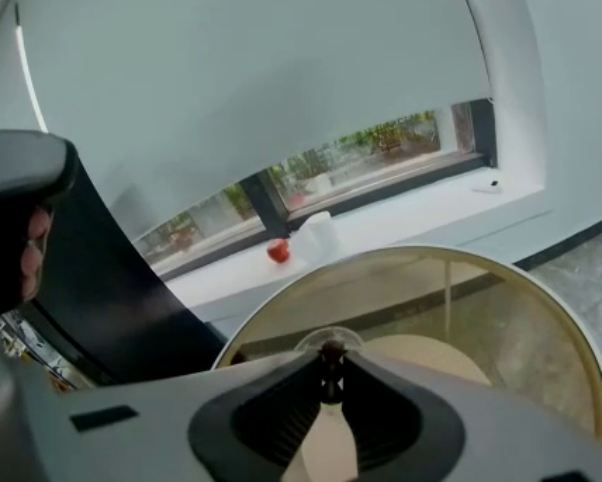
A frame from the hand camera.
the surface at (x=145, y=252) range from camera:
1.287 m
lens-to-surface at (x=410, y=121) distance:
0.781 m
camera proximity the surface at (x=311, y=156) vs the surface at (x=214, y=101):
The surface at (x=214, y=101)
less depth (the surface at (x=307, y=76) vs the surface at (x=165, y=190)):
The surface at (x=307, y=76)
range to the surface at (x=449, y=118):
0.729 m
